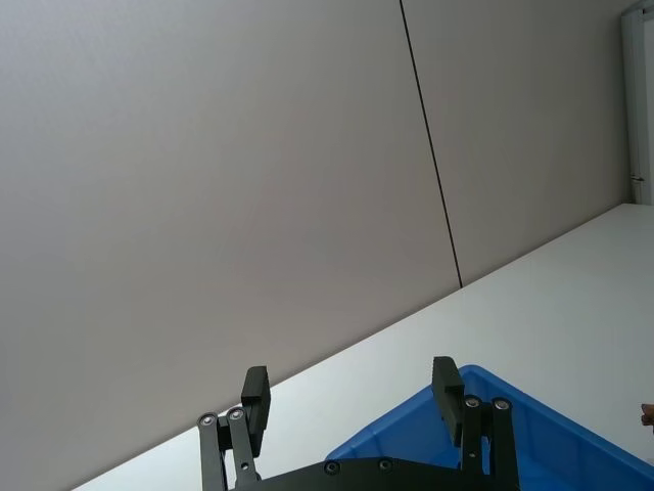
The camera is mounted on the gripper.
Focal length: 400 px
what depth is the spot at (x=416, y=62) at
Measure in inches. 23.1 in
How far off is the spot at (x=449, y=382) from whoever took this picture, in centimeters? 16.8 cm
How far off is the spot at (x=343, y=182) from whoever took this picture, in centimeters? 57.2 cm
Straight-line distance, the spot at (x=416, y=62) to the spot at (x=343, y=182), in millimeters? 207 mm
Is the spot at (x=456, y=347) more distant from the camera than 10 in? yes
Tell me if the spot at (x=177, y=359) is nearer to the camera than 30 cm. no
